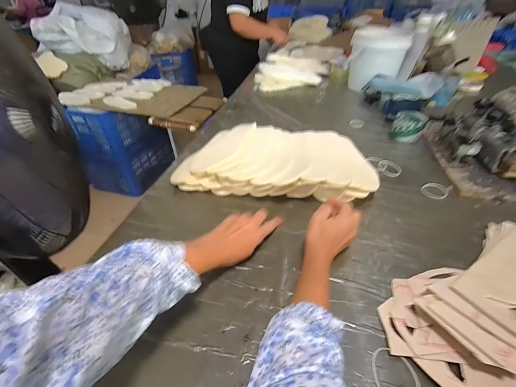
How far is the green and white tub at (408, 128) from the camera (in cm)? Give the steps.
Endpoints: (415, 110), (400, 142)
Actual size ≈ 10.2 cm
Size in pixels = sqrt((415 - 400)^2 + (142 - 110)^2) = 35 px
Focal length ≈ 250 px
Depth = focal length * actual size / size in pixels = 250 * 10.2 / 35 = 72.9 cm
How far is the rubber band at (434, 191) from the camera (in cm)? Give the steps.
Endpoints: (420, 188), (449, 193)
Actual size ≈ 6.4 cm
Size in pixels = sqrt((449 - 420)^2 + (193 - 188)^2) = 29 px
Depth = focal length * actual size / size in pixels = 250 * 6.4 / 29 = 55.2 cm
